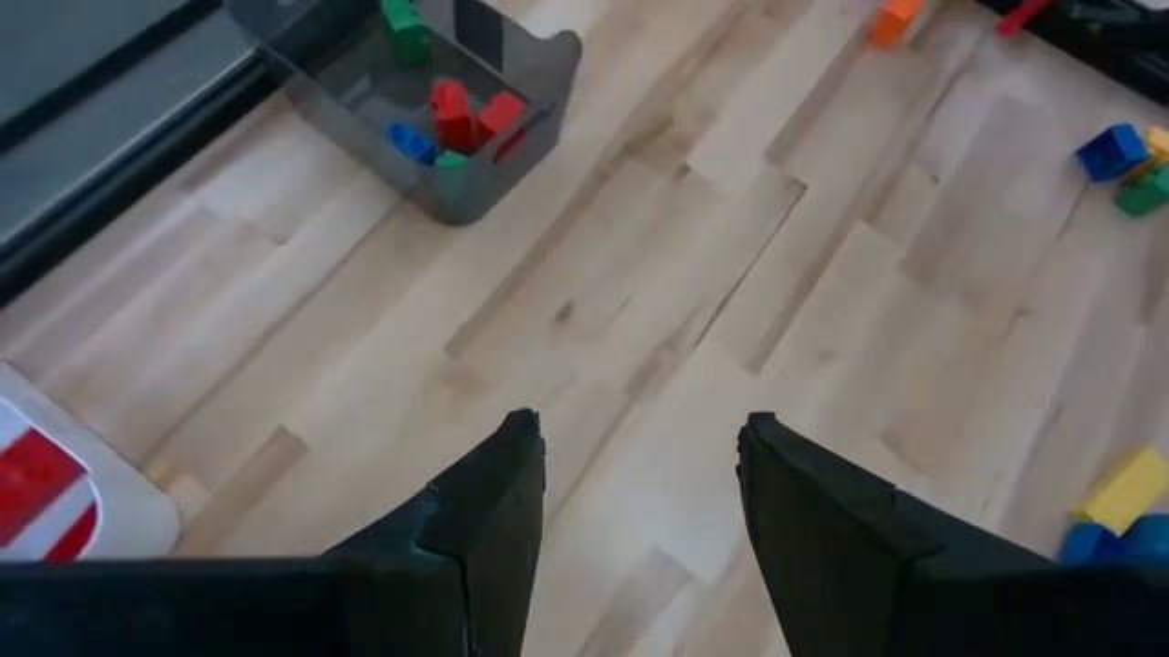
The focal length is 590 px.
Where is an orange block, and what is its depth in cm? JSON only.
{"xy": [883, 28], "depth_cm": 49.6}
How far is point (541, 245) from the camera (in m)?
0.414
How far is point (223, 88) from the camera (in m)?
0.414
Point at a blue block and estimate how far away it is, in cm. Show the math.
Pixel: (1115, 152)
Opposite edges: (1100, 133), (1124, 172)
Size in pixels = √((1124 - 1100)² + (172 - 133)²) = 46 px
Physical size ≈ 3.6 cm
Depth = focal length × physical size / size in pixels = 590 × 3.6 / 46 = 46.2 cm
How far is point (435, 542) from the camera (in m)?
0.061
